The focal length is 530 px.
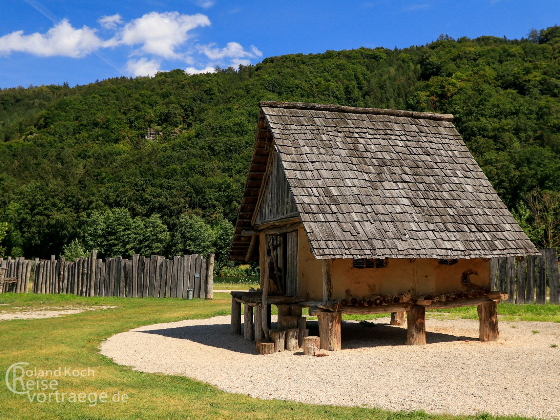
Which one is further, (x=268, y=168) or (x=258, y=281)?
(x=258, y=281)

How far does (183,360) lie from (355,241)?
4.24 metres

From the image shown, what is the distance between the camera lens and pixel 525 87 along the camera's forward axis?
193ft

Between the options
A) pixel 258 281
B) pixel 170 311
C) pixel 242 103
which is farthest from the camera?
pixel 242 103

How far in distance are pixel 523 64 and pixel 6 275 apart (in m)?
61.7

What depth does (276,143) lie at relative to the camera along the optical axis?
12.0 metres

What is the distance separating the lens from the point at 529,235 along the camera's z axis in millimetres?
31673

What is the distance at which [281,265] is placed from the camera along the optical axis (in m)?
13.9

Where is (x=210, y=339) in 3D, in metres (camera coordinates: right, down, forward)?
(-1.79, 3.35, 13.59)

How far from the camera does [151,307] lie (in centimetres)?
2161

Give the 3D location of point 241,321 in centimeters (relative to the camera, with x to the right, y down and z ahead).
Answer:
(-132, 383, 1812)

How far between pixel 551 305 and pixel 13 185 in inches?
2342

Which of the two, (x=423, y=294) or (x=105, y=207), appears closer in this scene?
(x=423, y=294)

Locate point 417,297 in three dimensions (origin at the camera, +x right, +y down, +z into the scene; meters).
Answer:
(3.06, 1.95, 11.61)

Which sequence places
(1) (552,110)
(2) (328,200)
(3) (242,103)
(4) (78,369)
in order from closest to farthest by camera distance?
(4) (78,369) → (2) (328,200) → (1) (552,110) → (3) (242,103)

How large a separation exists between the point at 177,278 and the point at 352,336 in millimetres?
13592

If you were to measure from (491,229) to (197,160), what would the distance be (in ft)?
188

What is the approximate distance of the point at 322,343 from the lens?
429 inches

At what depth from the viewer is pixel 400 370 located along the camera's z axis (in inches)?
355

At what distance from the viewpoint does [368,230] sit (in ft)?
35.3

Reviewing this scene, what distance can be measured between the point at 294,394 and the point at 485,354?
4.62 metres

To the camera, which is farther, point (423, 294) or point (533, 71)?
point (533, 71)

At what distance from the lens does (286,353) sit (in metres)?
11.1
